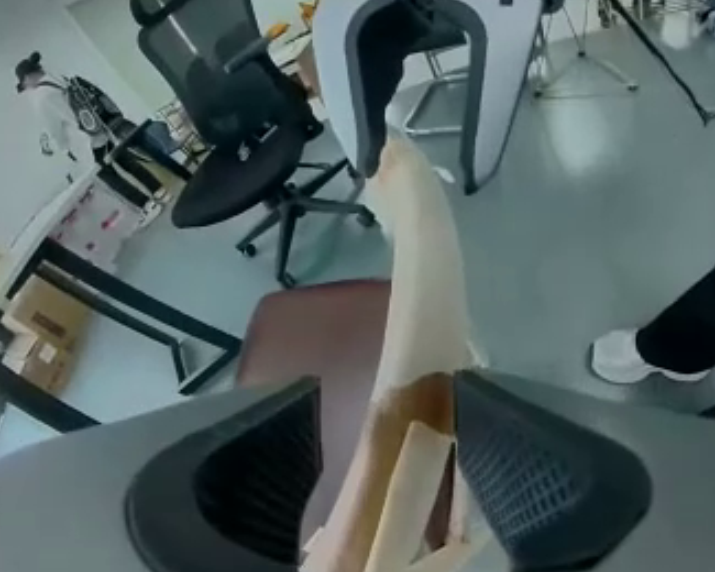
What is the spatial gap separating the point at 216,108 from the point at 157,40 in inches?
14.72

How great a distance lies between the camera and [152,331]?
1266mm

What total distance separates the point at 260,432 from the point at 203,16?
4.486 feet

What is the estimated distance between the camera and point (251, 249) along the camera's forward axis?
1464 millimetres

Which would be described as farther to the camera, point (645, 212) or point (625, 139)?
point (625, 139)

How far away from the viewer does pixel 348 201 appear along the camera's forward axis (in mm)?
1323

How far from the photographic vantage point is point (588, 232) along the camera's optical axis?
30.09 inches

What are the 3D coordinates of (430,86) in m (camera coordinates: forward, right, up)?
(1.563, 0.387, 1.079)

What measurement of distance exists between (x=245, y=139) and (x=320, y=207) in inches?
14.86

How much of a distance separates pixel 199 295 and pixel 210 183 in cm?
65.7

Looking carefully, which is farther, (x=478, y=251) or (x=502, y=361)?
(x=478, y=251)

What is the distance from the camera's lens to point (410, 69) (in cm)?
169.4

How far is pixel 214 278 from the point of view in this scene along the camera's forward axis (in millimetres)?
1531

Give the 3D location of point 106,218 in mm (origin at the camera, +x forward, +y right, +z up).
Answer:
(2439, -2128, 483)

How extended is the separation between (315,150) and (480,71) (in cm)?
159.3

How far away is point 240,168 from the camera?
1.00 metres

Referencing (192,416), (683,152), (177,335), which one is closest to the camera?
(192,416)

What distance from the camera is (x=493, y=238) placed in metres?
0.92

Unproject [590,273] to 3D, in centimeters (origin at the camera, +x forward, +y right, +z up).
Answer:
(71.5, 57.7, 1.2)

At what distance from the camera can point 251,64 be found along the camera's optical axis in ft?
3.19

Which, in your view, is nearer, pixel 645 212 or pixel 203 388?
pixel 645 212

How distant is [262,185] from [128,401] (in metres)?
1.23

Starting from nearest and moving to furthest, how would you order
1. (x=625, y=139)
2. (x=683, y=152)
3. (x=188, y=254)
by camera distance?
(x=683, y=152), (x=625, y=139), (x=188, y=254)
